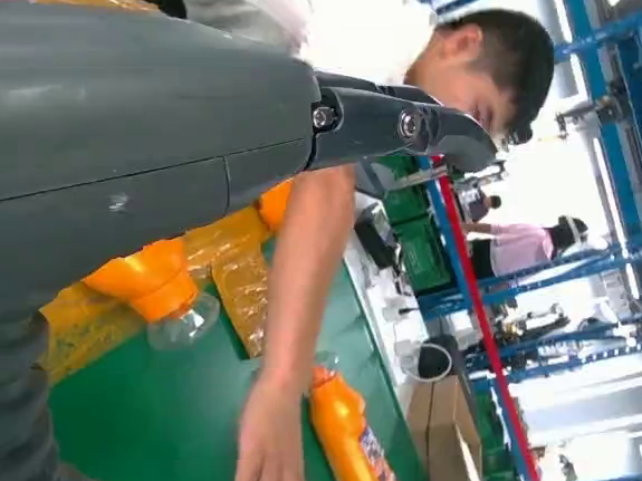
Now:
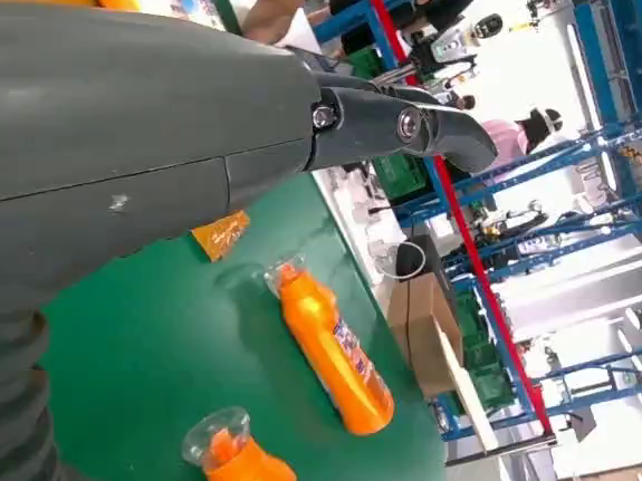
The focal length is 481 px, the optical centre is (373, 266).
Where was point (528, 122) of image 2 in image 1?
[555, 229]
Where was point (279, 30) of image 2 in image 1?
hidden
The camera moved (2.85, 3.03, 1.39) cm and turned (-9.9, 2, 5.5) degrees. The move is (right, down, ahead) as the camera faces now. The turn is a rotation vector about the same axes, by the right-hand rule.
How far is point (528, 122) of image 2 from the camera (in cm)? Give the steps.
In image 1: (555, 229)
Lens distortion: small
Corrected for the turn = (555, 229) rotated by (9.9, -2, -5.5) degrees = (533, 127)
Shift in x = 533 − 528 = 5 px, too small to triangulate
Depth by eye ≈ 270.7 cm
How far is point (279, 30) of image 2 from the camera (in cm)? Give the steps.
In image 1: hidden, so can't triangulate
Depth by eye ≈ 87.0 cm
